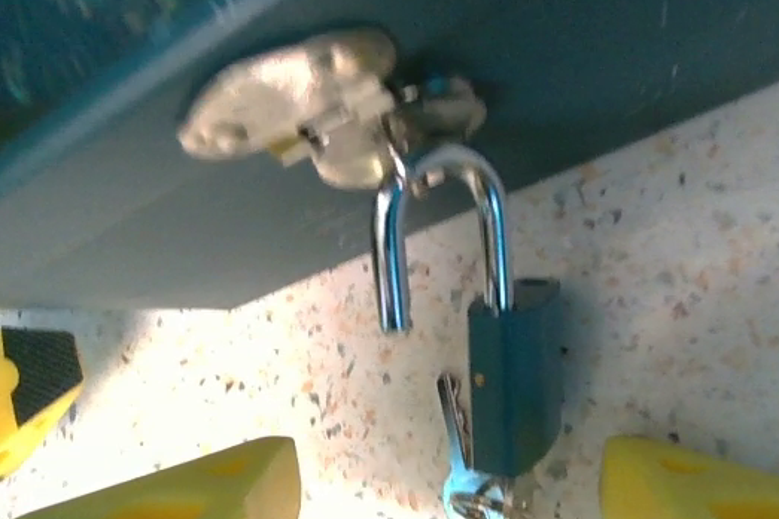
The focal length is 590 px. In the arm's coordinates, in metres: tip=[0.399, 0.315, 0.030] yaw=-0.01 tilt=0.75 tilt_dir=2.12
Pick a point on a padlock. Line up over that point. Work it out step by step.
Padlock: pixel (516, 378)
Spot straight below the gripper: (480, 452)
Gap right in the image ~ 0.013 m
Gap up in the image ~ 0.014 m
Image right, in the arm's axes = (cos(yaw), sin(yaw)) = (cos(-0.01), sin(-0.01)) = (1.000, -0.010)
Image up, in the arm's axes = (-sin(yaw), cos(yaw)) = (0.010, 1.000)
Move = gap right * image right + gap up * image up = 0.013 * (1.000, -0.010) + 0.014 * (0.010, 1.000) = (0.013, 0.014) m
Goal = tip + move = (0.399, 0.315) + (0.013, 0.014) = (0.412, 0.329) m
Length of the move = sqrt(0.013**2 + 0.014**2) = 0.019 m
Lined up before the move (within 0.02 m)? 0.019 < 0.02, so yes
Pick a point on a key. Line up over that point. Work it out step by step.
Key: pixel (475, 500)
Spot straight below the gripper: (480, 452)
Gap right in the image ~ -0.001 m
Gap up in the image ~ -0.008 m
Image right, in the arm's axes = (cos(yaw), sin(yaw)) = (cos(-0.01), sin(-0.01)) = (1.000, -0.010)
Image up, in the arm's axes = (-sin(yaw), cos(yaw)) = (0.010, 1.000)
Move = gap right * image right + gap up * image up = -0.001 * (1.000, -0.010) + (-0.008) * (0.010, 1.000) = (-0.001, -0.008) m
Goal = tip + move = (0.399, 0.315) + (-0.001, -0.008) = (0.398, 0.307) m
Length of the move = sqrt((-0.001)**2 + (-0.008)**2) = 0.008 m
Lined up before the move (within 0.02 m)? 0.008 < 0.02, so yes
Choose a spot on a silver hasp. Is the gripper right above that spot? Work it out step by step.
Silver hasp: pixel (297, 117)
Spot straight below the gripper: (480, 452)
Gap right in the image ~ 0.006 m (as if seen from straight overhead; perspective puts the point's pixel left of the landing spot)
Gap up in the image ~ 0.041 m
Image right, in the arm's axes = (cos(yaw), sin(yaw)) = (cos(-0.01), sin(-0.01)) = (1.000, -0.010)
Image up, in the arm's axes = (-sin(yaw), cos(yaw)) = (0.010, 1.000)
Move = gap right * image right + gap up * image up = 0.006 * (1.000, -0.010) + 0.041 * (0.010, 1.000) = (0.006, 0.041) m
Goal = tip + move = (0.399, 0.315) + (0.006, 0.041) = (0.405, 0.356) m
Length of the move = sqrt(0.006**2 + 0.041**2) = 0.041 m
Lined up (within 0.02 m)? 0.041 >= 0.02, so no
